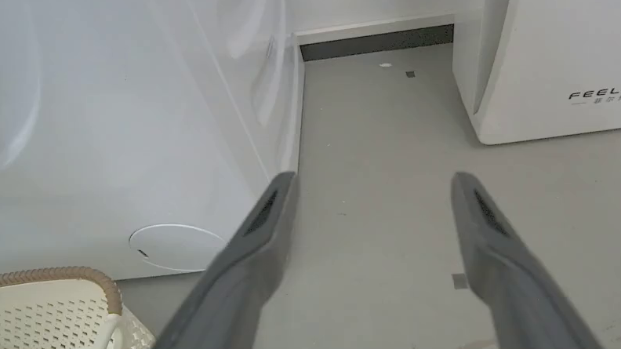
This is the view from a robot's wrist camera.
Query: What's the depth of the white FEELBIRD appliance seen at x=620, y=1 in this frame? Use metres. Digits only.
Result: 0.375
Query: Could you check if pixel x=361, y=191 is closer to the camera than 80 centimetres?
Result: Yes.
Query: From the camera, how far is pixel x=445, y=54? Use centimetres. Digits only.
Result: 78.5
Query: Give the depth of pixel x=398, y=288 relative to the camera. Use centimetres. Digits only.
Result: 48.1
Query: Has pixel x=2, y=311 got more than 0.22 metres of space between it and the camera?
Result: Yes.
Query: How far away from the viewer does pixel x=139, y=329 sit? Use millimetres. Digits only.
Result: 420
